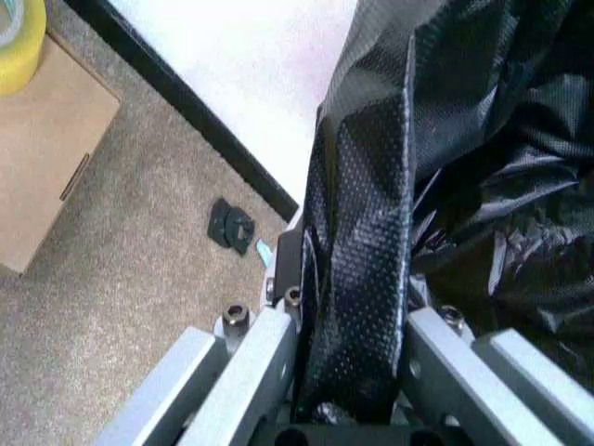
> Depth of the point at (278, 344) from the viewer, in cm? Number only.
7.7
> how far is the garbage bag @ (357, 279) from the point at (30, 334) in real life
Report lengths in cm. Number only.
40.3
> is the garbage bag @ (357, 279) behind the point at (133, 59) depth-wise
Nope
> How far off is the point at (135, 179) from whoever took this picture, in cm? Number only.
42.4
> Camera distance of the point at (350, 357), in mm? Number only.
79
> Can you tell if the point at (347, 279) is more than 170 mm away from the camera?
Nope
